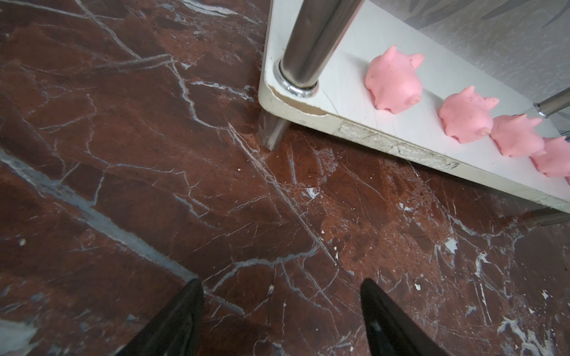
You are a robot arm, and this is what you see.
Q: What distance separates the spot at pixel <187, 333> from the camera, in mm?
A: 82mm
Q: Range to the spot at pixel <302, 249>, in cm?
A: 15.3cm
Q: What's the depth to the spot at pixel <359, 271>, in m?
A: 0.164m
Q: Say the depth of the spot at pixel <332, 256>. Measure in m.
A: 0.160m
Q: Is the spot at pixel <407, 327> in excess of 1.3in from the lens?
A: yes
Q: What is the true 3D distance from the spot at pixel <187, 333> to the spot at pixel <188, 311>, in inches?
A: 0.4in
